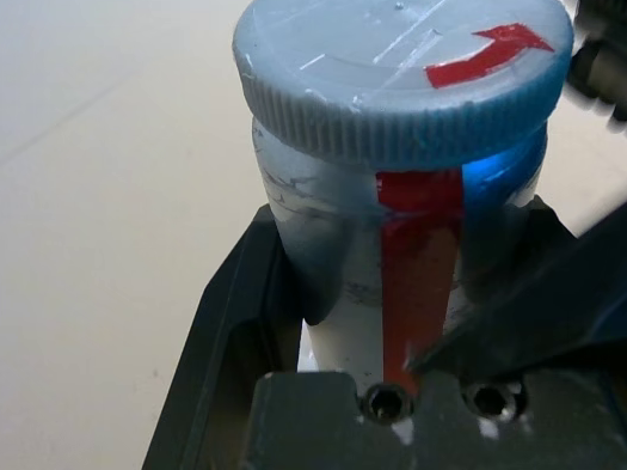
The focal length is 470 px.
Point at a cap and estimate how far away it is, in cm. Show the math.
Position in the image: (407, 60)
Opposite edges: (237, 60), (569, 60)
Apparent span = 569 − 237 = 332 px
Physical span ≈ 4.8 cm
Distance from the camera = focal length × physical span / apparent span = 470 × 4.8 / 332 = 6.8 cm
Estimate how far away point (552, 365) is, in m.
0.063
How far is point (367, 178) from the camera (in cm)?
6.7
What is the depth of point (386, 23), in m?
0.071
